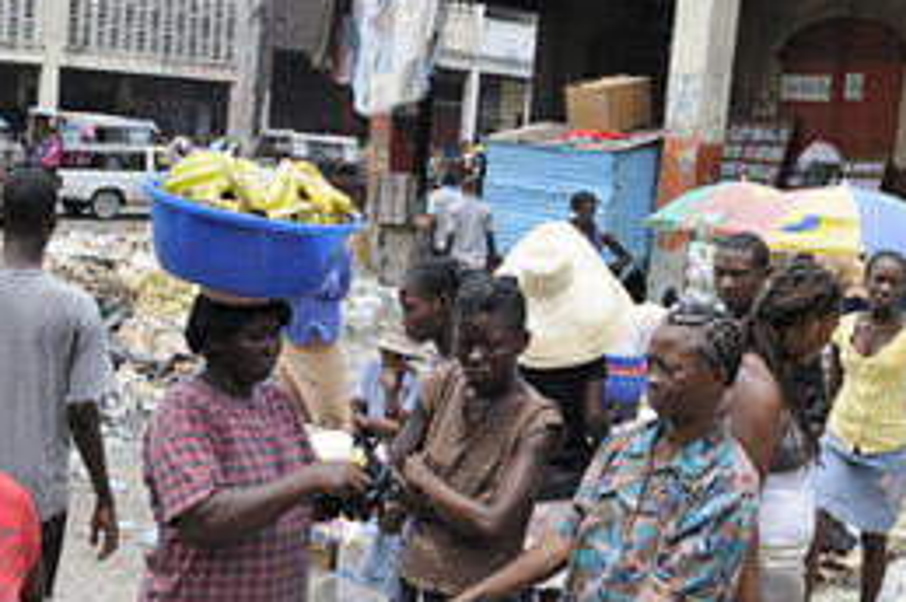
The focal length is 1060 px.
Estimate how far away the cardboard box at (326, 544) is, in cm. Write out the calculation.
Edge pixels: (327, 524), (322, 570)
Real size ≈ 22.3 cm
Size in the image = √((327 - 322)² + (570 - 524)²) = 46 px
Depth = focal length × real size / size in the image = 1060 × 22.3 / 46 = 513.9 cm
